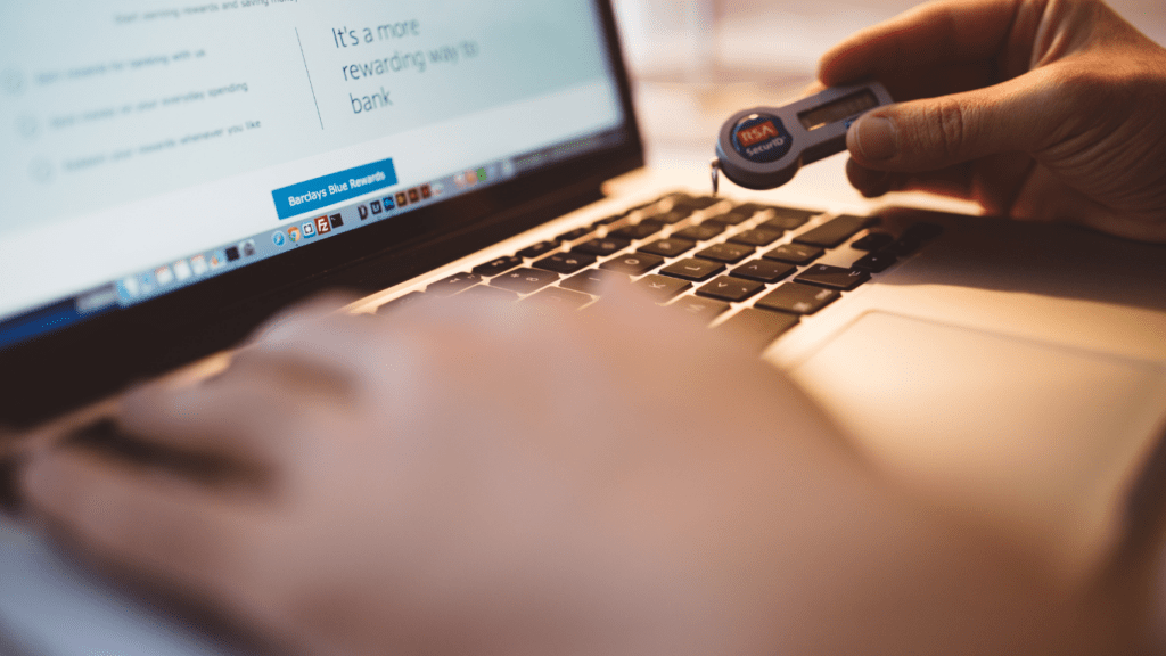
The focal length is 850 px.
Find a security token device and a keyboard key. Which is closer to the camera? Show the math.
Security token device: at (789, 136), depth ≈ 25.0 cm
Keyboard key: at (797, 298), depth ≈ 20.4 cm
Comparison: 20.4 < 25.0
Closer to the camera: keyboard key
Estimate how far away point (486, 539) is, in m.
0.113
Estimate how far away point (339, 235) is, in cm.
21.8
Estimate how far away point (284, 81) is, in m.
0.207
